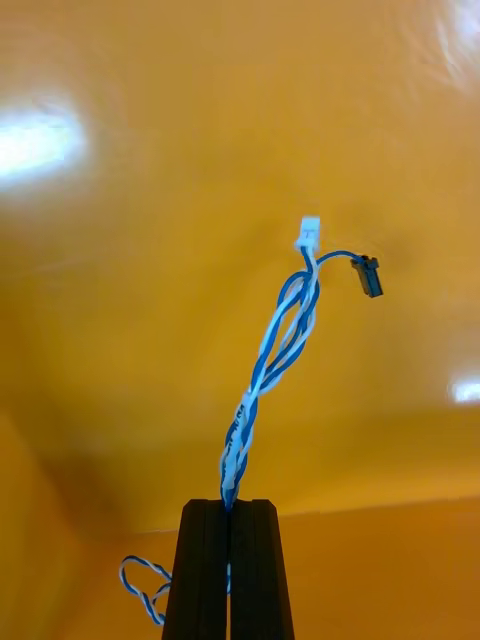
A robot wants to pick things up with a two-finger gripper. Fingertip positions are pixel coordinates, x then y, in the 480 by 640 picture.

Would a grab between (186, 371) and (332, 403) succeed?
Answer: Yes

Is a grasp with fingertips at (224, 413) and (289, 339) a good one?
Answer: Yes

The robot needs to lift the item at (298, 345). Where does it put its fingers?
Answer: [[233, 403], [274, 349]]

